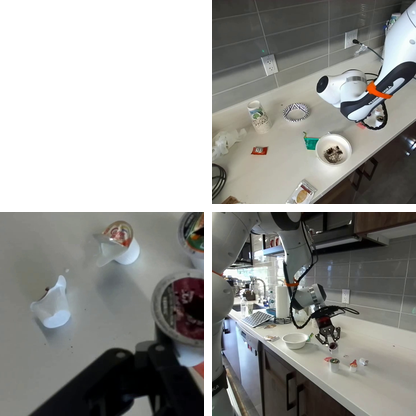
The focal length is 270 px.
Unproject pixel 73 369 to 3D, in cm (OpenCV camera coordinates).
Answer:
(-2.6, 5.2, 25.5)

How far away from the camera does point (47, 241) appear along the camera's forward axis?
0.312 meters

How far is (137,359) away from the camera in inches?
4.91

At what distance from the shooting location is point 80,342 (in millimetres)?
259

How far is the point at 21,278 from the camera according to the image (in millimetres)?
313

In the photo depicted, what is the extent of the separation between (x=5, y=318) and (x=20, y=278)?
0.153ft

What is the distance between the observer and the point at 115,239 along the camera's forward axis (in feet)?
0.776

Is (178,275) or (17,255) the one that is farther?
(17,255)

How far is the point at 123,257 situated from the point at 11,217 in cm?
17.7

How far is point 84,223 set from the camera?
297 millimetres

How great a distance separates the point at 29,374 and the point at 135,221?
0.186 meters

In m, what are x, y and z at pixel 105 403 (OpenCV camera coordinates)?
(0.002, 0.035, 0.104)

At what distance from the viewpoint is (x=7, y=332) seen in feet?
0.983

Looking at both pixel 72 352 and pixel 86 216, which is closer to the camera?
pixel 72 352

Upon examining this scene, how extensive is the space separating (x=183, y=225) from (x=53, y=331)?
15.9cm

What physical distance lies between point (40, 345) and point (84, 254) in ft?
0.339

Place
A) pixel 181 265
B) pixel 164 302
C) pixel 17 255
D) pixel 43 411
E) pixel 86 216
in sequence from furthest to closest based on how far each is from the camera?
pixel 17 255, pixel 86 216, pixel 181 265, pixel 164 302, pixel 43 411

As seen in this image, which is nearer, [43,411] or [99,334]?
[43,411]

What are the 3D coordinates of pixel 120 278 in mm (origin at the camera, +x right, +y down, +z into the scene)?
(18, -35, 259)

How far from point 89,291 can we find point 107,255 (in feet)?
0.150

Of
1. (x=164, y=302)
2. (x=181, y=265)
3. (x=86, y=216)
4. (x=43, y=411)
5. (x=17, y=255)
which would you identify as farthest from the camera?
(x=17, y=255)

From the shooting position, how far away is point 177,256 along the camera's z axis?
0.240 m

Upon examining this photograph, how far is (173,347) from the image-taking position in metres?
0.142
